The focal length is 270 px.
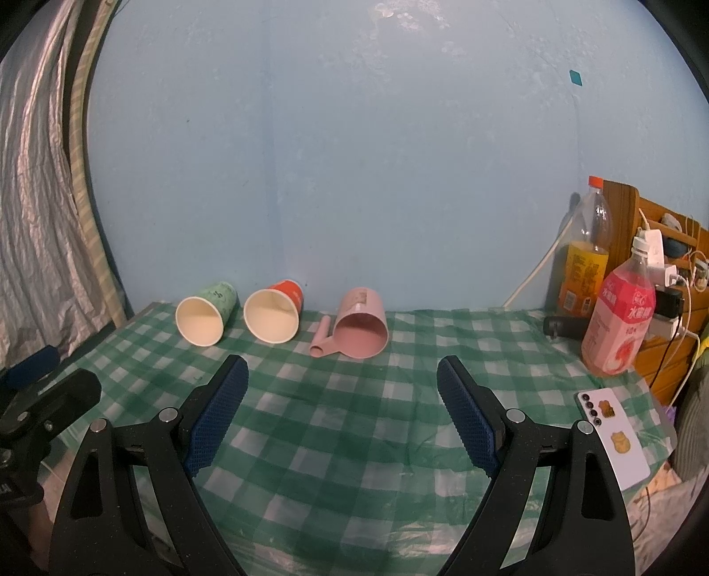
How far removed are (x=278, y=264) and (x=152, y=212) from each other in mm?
325

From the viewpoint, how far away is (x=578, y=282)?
13.52 inches

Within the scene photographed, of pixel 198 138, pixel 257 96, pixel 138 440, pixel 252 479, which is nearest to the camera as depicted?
pixel 138 440

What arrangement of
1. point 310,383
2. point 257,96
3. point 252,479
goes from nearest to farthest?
point 252,479 < point 310,383 < point 257,96

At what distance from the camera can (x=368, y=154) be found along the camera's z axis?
0.389 meters

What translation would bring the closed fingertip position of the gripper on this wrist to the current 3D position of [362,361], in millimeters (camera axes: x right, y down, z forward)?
(23, 64, 236)

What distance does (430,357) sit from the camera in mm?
360

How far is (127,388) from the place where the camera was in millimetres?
291

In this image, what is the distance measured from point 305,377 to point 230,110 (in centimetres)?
45.3

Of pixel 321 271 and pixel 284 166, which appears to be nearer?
pixel 284 166

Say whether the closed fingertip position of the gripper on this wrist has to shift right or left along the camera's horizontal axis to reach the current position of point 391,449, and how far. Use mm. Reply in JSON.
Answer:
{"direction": "right", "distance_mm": 45}

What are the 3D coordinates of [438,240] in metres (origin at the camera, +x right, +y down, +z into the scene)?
(0.155, -0.078, 0.430)

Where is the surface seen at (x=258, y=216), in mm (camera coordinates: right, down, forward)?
(-151, -126, 454)

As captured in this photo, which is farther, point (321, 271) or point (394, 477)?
point (321, 271)

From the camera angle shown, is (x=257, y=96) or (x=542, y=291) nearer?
(x=257, y=96)

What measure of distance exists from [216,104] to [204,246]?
0.280 meters

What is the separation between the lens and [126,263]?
1.780 feet

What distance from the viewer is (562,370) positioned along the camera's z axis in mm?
286

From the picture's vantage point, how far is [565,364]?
0.295 metres

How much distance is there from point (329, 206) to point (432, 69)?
0.955 ft

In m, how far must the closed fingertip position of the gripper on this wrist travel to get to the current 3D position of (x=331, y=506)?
0.156

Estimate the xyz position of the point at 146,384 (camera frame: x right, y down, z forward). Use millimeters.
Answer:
(-289, 141, 305)

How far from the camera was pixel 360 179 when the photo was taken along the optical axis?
40.7cm

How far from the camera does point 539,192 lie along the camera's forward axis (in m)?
0.362

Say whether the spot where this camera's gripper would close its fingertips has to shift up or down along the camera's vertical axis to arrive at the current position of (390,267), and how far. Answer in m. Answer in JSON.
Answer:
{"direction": "up", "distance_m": 0.072}

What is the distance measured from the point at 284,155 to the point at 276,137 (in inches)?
1.42

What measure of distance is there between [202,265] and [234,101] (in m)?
0.327
